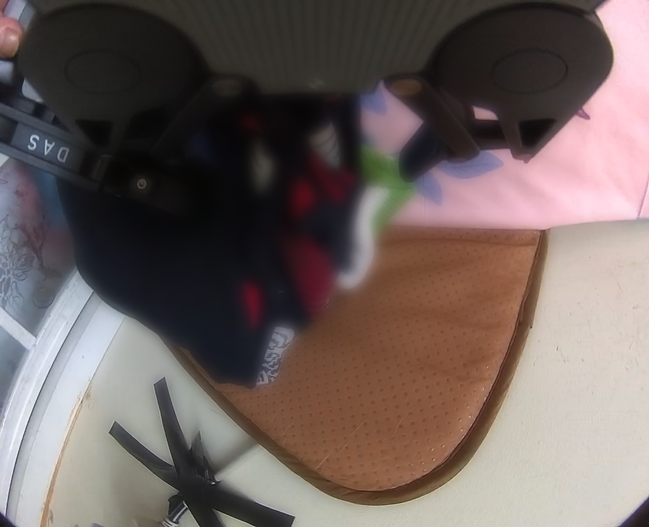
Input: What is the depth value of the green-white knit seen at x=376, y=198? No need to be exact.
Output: It's 17 cm away.
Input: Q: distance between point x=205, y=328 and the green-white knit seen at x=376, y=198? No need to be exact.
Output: It comes to 12 cm.
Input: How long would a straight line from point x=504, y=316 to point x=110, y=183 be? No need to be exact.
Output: The distance is about 25 cm.
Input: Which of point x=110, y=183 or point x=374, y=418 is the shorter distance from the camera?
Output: Point x=110, y=183 is in front.
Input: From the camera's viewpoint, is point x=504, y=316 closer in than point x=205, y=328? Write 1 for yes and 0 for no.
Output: 0
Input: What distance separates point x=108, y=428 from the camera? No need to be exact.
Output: About 25 cm.
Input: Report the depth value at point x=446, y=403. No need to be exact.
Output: It's 15 cm away.
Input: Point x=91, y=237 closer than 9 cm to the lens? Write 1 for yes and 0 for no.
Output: 0
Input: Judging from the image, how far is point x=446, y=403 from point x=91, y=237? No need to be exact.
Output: 23 cm
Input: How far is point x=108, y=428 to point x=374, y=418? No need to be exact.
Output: About 32 cm, straight-line.
